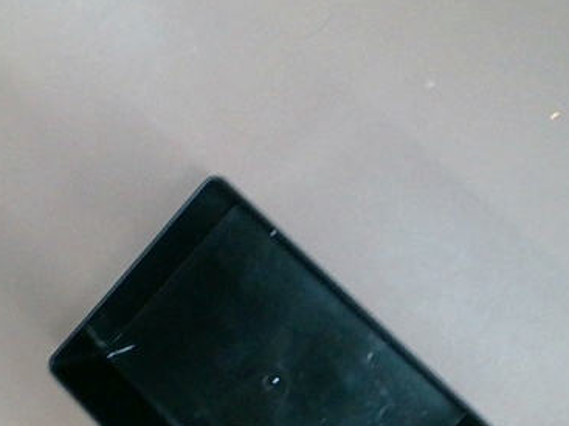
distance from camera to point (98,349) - 60.6 centimeters
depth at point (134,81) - 65.3 centimeters
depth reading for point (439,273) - 58.4 centimeters
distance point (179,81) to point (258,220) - 17.4 centimeters
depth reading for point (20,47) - 67.7 centimeters
